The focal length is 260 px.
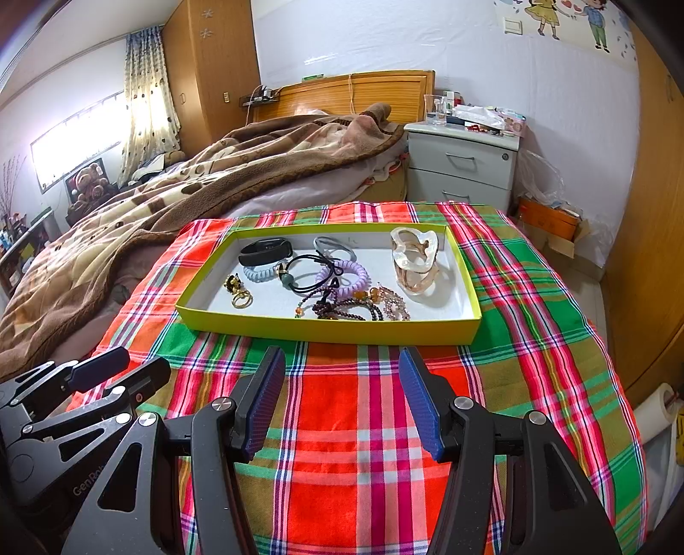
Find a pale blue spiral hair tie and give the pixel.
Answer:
(261, 273)

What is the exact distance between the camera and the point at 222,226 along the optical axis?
414 mm

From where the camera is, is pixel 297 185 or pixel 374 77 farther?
pixel 374 77

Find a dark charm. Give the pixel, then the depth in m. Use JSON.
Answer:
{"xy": [232, 282], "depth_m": 0.272}

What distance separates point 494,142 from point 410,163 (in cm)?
32.2

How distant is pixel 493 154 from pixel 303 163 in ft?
1.932

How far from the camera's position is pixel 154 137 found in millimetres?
1707

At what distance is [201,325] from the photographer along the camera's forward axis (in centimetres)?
23.1

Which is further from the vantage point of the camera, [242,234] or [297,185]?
[297,185]

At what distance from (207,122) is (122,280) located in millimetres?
1702

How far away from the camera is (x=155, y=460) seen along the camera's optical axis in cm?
4.6

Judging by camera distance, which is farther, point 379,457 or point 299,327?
point 299,327

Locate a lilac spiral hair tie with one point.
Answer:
(346,276)

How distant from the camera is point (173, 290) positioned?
11.68 inches

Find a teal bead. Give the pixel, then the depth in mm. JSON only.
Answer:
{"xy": [286, 279], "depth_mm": 269}

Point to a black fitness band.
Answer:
(265, 250)

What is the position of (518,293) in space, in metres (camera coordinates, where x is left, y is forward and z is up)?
(-0.189, 0.232, -0.007)

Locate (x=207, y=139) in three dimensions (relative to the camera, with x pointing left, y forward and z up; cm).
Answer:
(101.5, 159.5, 112.4)

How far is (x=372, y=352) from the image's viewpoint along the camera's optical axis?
208 millimetres

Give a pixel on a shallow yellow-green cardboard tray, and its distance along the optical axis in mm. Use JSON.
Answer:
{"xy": [325, 331], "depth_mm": 206}

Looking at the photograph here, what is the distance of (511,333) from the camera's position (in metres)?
0.198

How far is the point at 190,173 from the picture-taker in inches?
36.66

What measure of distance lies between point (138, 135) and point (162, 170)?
0.499 meters
